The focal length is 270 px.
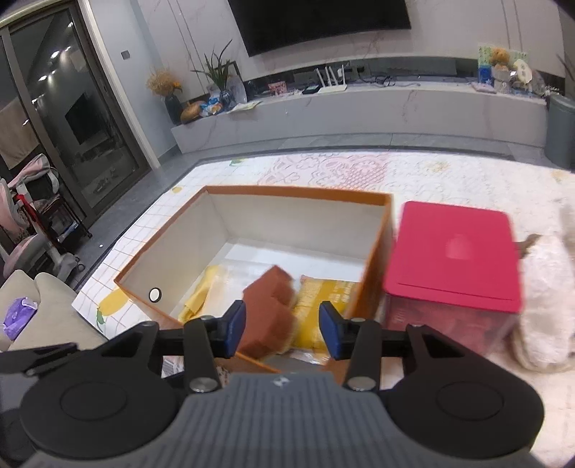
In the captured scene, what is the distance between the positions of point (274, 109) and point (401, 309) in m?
1.853

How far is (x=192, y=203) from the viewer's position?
400 millimetres

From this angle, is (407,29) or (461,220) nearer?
(461,220)

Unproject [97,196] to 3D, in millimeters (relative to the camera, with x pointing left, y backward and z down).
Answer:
(1705, -2043, -424)

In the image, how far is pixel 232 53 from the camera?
1717mm

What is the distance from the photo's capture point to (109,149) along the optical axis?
204.1 cm

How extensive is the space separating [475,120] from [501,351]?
155.4cm

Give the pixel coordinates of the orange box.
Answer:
(377, 252)

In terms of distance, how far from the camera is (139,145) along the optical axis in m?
2.254

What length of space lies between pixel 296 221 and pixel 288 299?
0.103 metres

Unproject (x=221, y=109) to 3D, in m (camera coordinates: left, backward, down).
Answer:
(0.508, -2.002, -1.095)

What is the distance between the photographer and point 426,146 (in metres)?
1.294

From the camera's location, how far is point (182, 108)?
219.6 centimetres

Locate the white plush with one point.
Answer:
(543, 288)

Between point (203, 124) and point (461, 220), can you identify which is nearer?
point (461, 220)

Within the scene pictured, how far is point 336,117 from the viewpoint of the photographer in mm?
1598

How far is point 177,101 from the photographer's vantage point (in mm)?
2143

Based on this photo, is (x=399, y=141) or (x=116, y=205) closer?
(x=399, y=141)

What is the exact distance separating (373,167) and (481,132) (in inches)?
51.10
